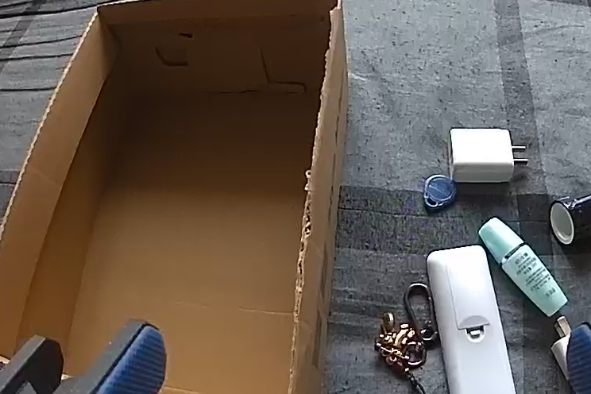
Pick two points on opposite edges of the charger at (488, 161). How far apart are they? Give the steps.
Actual size ≈ 4.7 cm
Endpoints: (488, 128), (488, 183)
Size in pixels = 183 − 128 = 55 px
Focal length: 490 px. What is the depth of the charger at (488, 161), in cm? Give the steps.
Depth = focal length × actual size ÷ size in pixels = 490 × 4.7 ÷ 55 = 41.9 cm
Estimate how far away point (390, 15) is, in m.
0.49
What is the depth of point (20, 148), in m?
0.42
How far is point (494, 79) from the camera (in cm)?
45.2
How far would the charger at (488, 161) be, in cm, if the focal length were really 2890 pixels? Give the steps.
Depth = focal length × actual size ÷ size in pixels = 2890 × 4.7 ÷ 55 = 247.0 cm
